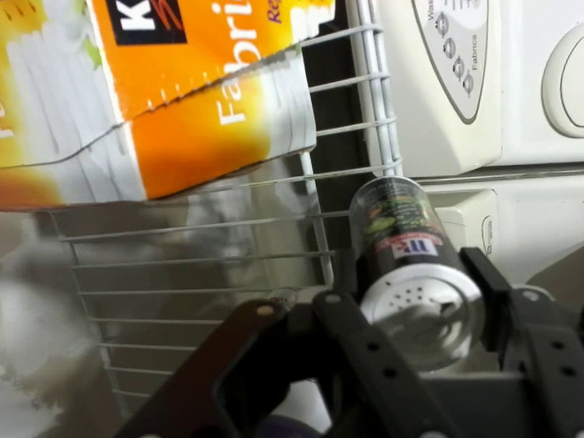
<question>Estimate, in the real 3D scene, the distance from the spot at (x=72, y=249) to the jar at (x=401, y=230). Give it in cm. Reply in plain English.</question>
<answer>The distance from the spot at (x=72, y=249) to the jar at (x=401, y=230) is 36.6 cm.</answer>
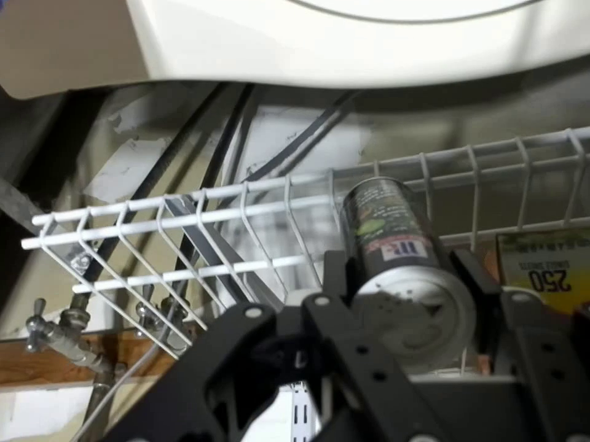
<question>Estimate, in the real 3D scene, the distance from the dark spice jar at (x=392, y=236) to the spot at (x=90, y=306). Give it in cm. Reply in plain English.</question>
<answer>The distance from the dark spice jar at (x=392, y=236) to the spot at (x=90, y=306) is 58.8 cm.</answer>
